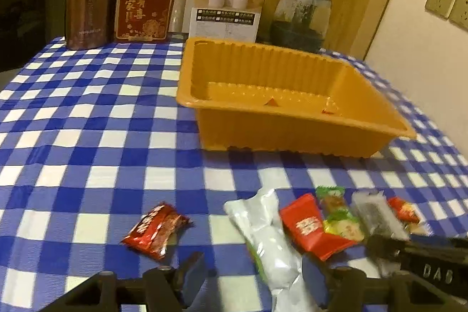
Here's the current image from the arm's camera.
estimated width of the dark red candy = 1.3 inches
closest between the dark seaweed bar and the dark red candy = The dark red candy
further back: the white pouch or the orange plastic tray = The orange plastic tray
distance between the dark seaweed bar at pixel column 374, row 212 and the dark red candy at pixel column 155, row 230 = 7.5 inches
